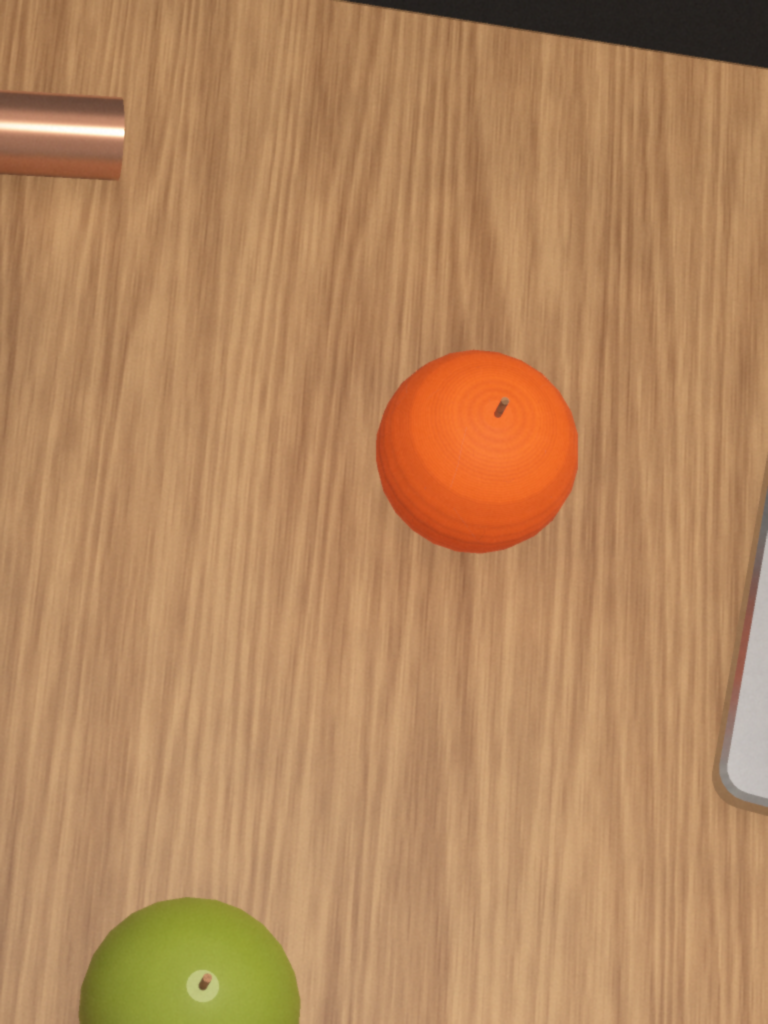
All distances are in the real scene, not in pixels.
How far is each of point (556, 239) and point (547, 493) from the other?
12.2 cm

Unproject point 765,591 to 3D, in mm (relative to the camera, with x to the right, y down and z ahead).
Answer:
(122, 25, 920)

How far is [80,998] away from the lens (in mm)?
816

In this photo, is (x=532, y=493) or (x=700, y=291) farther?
(x=700, y=291)

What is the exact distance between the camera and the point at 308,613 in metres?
0.901

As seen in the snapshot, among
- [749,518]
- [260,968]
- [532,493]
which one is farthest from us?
[749,518]

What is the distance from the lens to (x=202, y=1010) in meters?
0.791

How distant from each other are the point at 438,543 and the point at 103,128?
17.2cm

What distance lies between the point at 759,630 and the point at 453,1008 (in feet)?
0.514

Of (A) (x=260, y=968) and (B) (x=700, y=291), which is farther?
(B) (x=700, y=291)

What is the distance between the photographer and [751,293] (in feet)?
3.195

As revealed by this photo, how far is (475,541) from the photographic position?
886 millimetres

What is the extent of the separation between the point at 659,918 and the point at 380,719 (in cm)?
10.5

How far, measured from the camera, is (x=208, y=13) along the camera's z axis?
97.5 cm

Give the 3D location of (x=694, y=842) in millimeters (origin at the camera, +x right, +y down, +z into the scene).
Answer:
(96, 103, 897)

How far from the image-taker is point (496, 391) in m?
0.877

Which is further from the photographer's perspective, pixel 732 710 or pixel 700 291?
pixel 700 291

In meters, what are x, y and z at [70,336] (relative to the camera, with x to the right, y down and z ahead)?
(-0.100, -0.056, 0.921)

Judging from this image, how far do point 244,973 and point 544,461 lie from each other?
185mm

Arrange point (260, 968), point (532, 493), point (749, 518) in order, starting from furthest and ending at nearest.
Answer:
point (749, 518), point (532, 493), point (260, 968)

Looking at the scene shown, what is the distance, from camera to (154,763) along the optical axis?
2.867ft

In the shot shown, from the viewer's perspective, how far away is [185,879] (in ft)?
2.829

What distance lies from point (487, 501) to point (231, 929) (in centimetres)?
15.6
